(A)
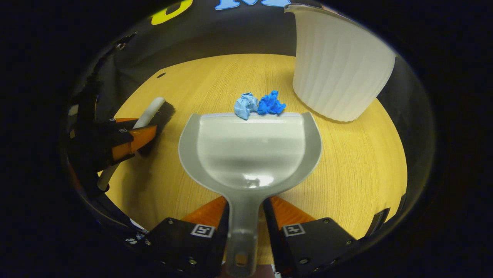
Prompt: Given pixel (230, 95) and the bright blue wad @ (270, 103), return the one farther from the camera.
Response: Pixel (230, 95)

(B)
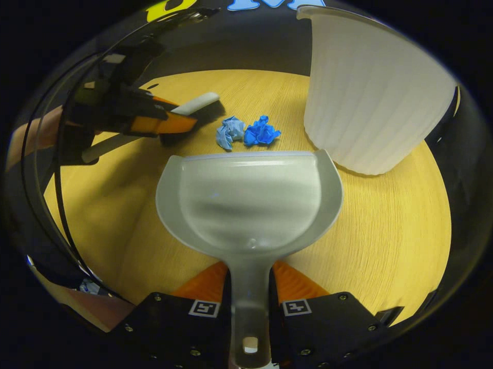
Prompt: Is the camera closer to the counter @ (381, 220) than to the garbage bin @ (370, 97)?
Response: No

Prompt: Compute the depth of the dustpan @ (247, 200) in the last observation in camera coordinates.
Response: 0.167m

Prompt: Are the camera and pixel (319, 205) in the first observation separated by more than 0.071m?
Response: Yes

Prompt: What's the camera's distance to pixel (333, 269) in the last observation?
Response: 0.128m

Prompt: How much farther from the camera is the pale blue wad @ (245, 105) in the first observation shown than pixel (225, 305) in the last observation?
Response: 0.101m

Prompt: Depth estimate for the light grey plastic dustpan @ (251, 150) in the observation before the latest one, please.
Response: 0.171m

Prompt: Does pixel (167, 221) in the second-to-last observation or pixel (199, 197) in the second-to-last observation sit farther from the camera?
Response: Pixel (199, 197) in the second-to-last observation

